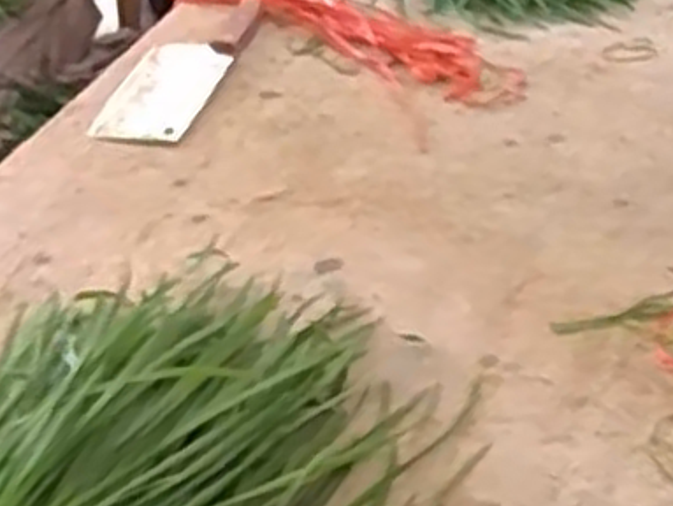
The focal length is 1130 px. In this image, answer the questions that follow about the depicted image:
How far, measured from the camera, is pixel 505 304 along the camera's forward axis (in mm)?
823

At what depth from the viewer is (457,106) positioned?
1076 mm

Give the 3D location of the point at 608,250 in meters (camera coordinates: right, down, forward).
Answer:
(0.214, -0.003, 0.875)

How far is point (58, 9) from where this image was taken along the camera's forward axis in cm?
196.4

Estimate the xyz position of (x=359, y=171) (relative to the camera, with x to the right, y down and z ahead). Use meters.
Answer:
(0.020, -0.070, 0.984)

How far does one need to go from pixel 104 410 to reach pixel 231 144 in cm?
42.9

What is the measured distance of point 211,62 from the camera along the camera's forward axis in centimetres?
115.1

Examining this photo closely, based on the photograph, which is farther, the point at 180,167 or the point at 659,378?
the point at 180,167

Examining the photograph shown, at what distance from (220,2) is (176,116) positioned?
25.2 centimetres

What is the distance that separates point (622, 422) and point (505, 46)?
0.582 meters

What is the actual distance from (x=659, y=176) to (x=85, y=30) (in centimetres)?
132.2

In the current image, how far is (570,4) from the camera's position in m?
1.236

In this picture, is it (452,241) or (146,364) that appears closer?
(146,364)

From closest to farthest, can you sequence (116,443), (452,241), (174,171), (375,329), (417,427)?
1. (116,443)
2. (417,427)
3. (375,329)
4. (452,241)
5. (174,171)

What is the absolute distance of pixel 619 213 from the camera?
913 mm

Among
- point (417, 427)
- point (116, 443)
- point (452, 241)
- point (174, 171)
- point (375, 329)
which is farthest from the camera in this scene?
point (174, 171)

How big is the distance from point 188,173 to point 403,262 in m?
0.223

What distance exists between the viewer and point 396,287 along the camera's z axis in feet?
2.784

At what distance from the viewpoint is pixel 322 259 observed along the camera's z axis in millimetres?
878

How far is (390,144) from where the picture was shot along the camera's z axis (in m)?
1.019

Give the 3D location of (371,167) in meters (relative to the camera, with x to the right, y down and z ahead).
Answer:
(0.031, -0.074, 0.988)

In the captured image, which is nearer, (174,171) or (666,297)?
(666,297)

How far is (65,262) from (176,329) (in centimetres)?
19.9
